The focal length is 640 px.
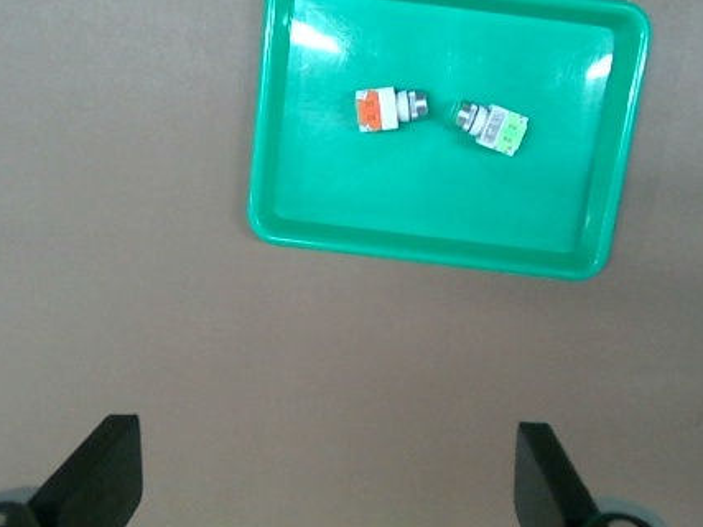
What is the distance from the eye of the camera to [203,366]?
66.4cm

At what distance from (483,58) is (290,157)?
0.201m

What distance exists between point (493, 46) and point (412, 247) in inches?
7.84

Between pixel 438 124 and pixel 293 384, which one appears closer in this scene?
pixel 438 124

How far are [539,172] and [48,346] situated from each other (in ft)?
1.710

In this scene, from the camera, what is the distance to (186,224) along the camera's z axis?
0.625 metres

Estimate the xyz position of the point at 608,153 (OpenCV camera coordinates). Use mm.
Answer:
(237, -101, 574)

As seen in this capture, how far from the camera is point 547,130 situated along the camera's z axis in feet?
1.917

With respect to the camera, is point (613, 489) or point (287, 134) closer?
point (287, 134)

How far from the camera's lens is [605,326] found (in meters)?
0.634

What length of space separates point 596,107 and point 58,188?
519mm

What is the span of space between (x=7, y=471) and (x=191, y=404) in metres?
0.220

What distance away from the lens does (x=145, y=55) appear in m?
0.582

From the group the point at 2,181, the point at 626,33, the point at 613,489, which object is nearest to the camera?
the point at 626,33

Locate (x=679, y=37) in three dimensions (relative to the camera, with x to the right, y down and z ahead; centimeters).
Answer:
(29.9, -20.6, 55.7)

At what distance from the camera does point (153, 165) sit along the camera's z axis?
2.002 ft

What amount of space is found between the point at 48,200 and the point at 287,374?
0.291 meters

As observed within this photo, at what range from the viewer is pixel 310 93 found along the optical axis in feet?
1.919

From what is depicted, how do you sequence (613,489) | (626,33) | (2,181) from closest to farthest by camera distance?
(626,33)
(2,181)
(613,489)

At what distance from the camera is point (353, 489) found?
2.281 feet

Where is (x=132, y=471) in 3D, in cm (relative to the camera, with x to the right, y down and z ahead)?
(-5.1, 4.8, 15.3)

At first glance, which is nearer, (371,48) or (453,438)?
(371,48)

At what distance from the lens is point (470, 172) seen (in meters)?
0.598
